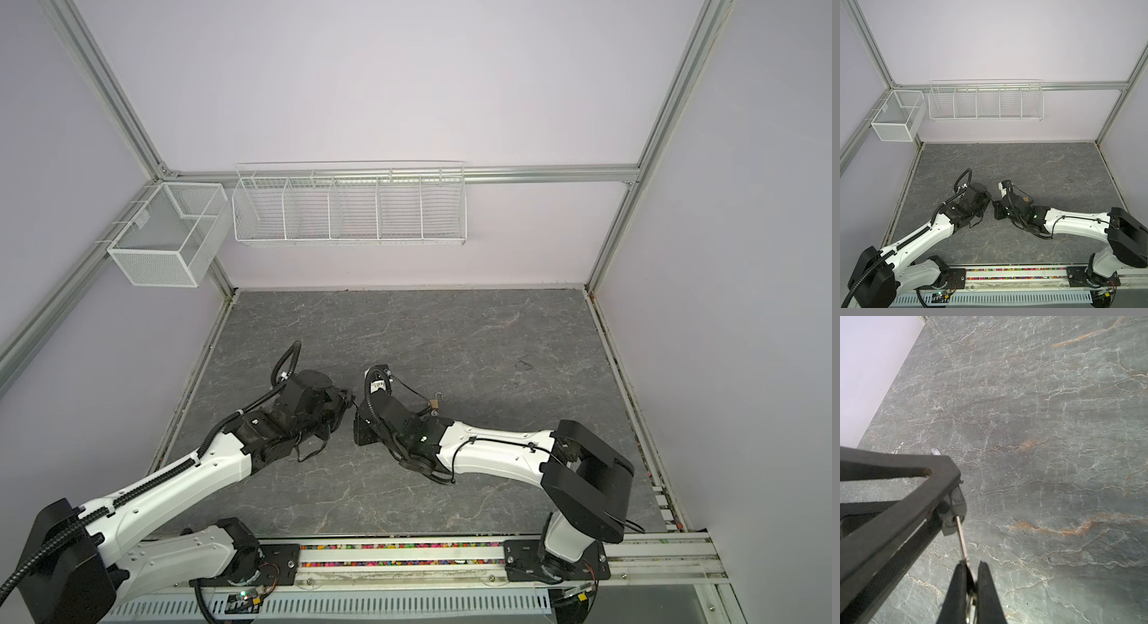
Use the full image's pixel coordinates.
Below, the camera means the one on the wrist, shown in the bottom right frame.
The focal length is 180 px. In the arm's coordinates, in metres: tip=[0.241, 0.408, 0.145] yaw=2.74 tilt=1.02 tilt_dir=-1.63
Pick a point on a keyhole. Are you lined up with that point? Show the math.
Keyhole: at (952, 520)
Where the gripper would land, going straight down: (967, 574)
Error right in the picture: about -0.006 m
Error up in the picture: about 0.025 m
Picture right, in the arm's axes = (cos(yaw), sin(yaw)) = (cos(2.74), sin(2.74)) = (-0.920, 0.391)
Picture up, in the arm's axes = (-sin(yaw), cos(yaw)) = (-0.391, -0.920)
Move = error right * picture right + error up * picture up = -0.006 * (-0.920, 0.391) + 0.025 * (-0.391, -0.920) = (-0.004, -0.025) m
Target = tip + move = (0.241, 0.408) + (-0.004, -0.025) = (0.237, 0.383) m
Length of the move = sqrt((-0.004)^2 + (-0.025)^2) = 0.025 m
Lined up (within 0.02 m)? 0.025 >= 0.02, so no
